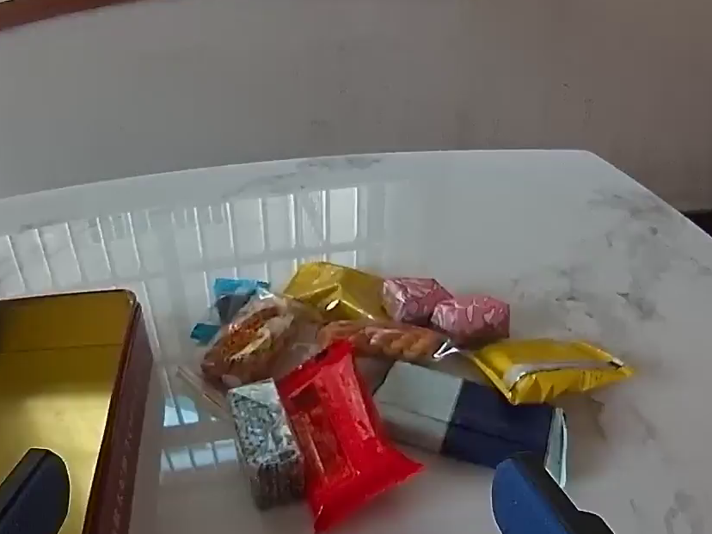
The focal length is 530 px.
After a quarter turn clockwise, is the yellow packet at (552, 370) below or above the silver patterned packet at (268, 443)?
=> below
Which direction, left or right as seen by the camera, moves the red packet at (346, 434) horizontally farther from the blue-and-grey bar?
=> left
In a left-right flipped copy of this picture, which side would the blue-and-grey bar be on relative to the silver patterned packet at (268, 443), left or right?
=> left
